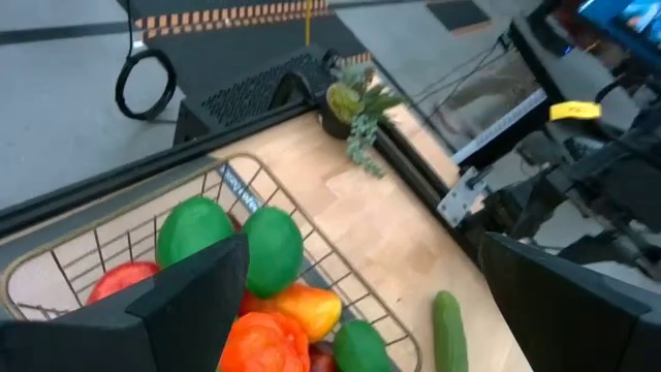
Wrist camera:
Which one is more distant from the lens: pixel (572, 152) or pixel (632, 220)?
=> pixel (572, 152)
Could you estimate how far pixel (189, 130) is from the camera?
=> ~86.7 cm
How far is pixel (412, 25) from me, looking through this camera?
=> ~308.5 cm
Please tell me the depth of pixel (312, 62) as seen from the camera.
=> ~114.3 cm
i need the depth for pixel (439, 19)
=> ~343.6 cm
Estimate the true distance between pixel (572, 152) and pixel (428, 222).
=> ~61.0 cm
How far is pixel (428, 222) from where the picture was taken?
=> ~61.4 cm
